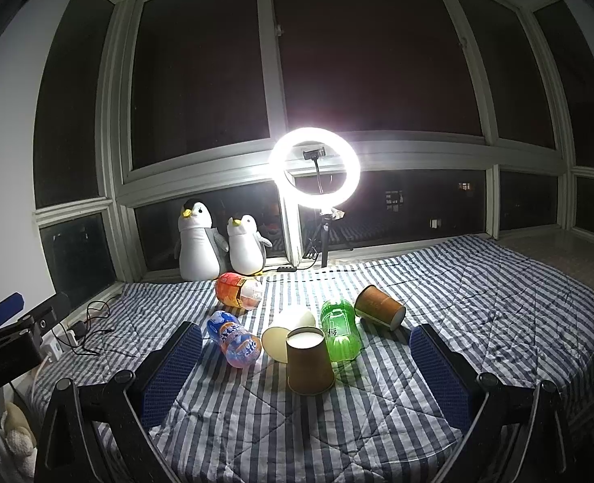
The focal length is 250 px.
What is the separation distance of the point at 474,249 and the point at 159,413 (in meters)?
0.866

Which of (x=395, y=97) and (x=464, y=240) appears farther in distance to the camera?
(x=395, y=97)

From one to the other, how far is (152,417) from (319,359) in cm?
27.7

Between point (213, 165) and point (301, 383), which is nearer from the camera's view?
point (301, 383)

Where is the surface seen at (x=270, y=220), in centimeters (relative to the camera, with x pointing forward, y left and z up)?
(93.3, 9.8, 7.7)

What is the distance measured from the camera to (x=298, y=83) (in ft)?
2.607

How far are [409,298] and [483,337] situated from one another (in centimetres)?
21.8

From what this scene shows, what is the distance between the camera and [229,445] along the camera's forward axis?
0.229 meters

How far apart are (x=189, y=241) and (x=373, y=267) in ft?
2.026

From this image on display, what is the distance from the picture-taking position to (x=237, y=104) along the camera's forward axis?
2.622 ft

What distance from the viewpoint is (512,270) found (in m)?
0.479

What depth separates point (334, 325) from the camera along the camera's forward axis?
0.395 metres

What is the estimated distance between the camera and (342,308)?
43.9cm

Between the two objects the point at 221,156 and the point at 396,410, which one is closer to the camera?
the point at 396,410

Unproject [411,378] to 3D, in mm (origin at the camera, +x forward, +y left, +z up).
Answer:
(305, -171, -204)

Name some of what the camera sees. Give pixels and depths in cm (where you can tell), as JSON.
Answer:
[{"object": "cream cup", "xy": [288, 329]}, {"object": "quilt", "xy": [486, 295], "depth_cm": 45.9}, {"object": "blue-orange bottle", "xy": [235, 340], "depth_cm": 37.4}, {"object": "brown paper cup", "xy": [310, 362], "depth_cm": 30.4}, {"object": "green bottle", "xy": [339, 329], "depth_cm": 37.8}, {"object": "orange bottle", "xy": [239, 290], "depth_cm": 56.6}]

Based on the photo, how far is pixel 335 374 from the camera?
0.348 metres

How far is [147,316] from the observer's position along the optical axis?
1.926 ft
